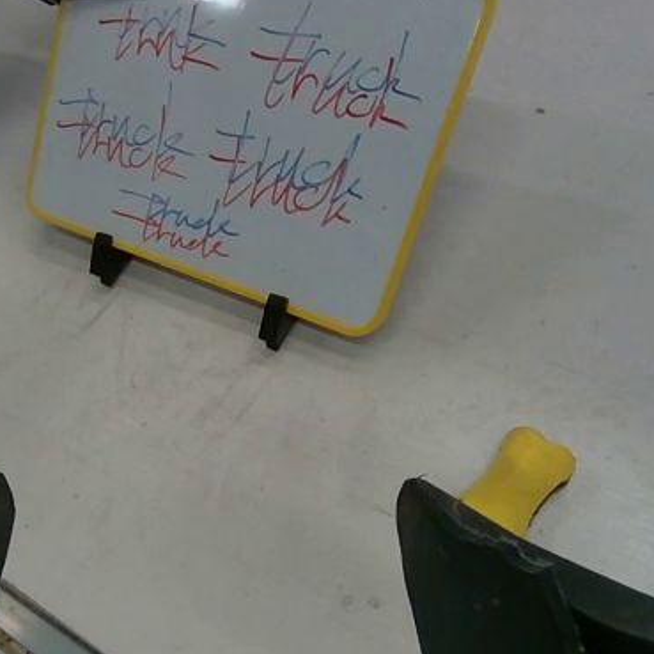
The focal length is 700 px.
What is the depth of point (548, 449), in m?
0.38
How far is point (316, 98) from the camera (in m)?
0.42
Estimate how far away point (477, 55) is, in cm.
37.5
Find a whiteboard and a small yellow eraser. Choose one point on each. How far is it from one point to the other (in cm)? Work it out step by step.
Whiteboard: at (250, 128), depth: about 44.3 cm
Small yellow eraser: at (534, 465), depth: about 38.2 cm
Difference in the image plane: about 26.2 cm
Depth difference = 44.3 - 38.2 = 6.1 cm
Distance = sqrt(difference in the image plane^2 + depth difference^2) = sqrt(26.2^2 + 6.1^2) = 26.9 cm
